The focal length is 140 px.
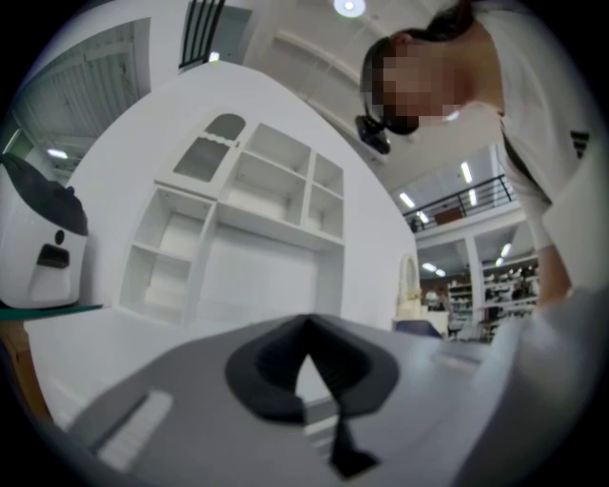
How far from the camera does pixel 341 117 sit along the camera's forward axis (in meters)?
3.750

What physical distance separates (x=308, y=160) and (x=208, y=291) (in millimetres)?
960

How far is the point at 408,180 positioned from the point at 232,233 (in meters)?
6.267

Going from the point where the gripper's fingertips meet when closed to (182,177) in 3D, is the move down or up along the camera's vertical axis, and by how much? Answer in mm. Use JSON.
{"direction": "up", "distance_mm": 318}

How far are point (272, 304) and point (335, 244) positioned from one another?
0.494 metres

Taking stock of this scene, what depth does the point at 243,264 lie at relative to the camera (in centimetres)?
72.6

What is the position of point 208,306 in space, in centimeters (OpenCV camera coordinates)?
(-47.3, 30.8, 58.8)

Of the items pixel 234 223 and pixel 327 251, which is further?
pixel 327 251

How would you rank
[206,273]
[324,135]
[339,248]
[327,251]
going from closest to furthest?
1. [206,273]
2. [339,248]
3. [327,251]
4. [324,135]

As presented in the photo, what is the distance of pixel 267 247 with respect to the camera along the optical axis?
0.819 m

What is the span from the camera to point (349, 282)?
3.435ft

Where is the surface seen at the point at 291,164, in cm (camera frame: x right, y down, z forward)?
(-10.7, -61.0, 100.4)

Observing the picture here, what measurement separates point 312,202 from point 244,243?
52.4 cm

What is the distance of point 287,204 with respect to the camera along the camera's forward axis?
94.4 centimetres

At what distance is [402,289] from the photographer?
145.7 centimetres

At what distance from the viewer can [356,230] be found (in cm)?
123.3

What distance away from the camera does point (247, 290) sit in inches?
27.85

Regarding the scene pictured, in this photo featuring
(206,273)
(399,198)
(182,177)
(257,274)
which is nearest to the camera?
(182,177)

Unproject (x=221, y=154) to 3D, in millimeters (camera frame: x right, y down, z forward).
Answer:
(-408, -433, 566)

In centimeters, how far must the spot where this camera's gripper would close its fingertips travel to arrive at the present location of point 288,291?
75.7

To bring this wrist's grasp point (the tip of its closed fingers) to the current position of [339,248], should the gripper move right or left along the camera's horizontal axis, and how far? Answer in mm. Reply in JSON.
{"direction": "right", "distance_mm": 191}

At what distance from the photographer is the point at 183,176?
1.427ft

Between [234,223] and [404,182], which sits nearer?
[234,223]

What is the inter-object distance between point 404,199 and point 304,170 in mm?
6801

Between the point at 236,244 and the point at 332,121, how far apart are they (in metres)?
5.211

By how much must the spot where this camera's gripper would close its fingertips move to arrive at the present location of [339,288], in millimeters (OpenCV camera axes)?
(173, 189, 633)

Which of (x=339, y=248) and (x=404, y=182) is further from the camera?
(x=404, y=182)
